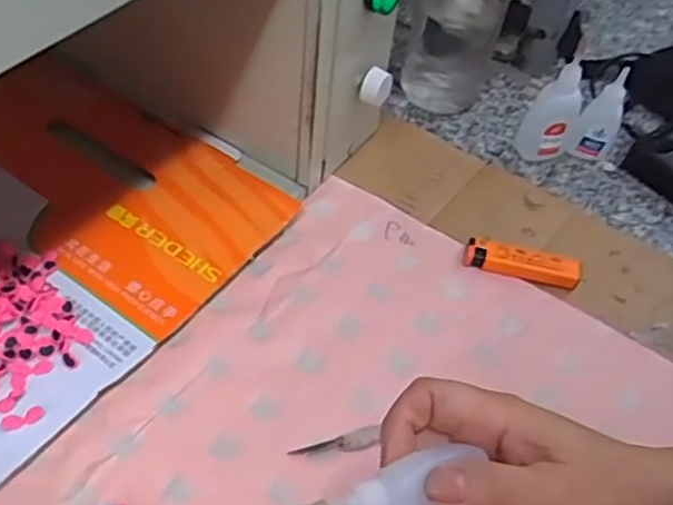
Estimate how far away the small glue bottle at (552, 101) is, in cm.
57.0
